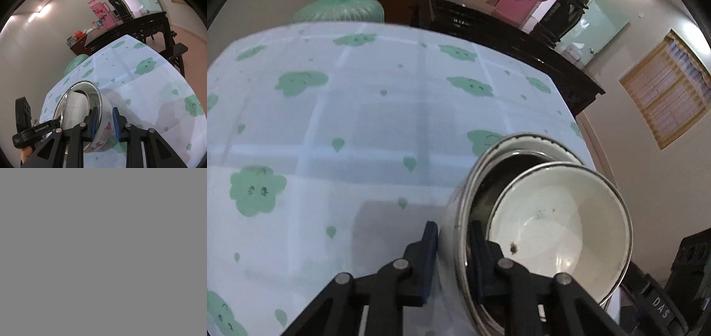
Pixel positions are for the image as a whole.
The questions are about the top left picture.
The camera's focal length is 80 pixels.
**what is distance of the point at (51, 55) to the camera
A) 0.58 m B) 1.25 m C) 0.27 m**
B

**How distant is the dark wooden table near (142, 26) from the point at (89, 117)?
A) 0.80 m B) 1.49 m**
A

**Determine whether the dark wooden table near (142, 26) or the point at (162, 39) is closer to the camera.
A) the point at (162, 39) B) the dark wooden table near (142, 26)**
B

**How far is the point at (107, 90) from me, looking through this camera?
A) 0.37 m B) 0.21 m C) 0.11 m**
B

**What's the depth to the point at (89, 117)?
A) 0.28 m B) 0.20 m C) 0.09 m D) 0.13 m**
C

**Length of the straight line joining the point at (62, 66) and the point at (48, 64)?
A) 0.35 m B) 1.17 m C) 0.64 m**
A

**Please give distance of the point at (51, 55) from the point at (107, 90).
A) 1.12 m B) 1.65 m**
B

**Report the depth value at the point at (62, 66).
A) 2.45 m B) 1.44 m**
B

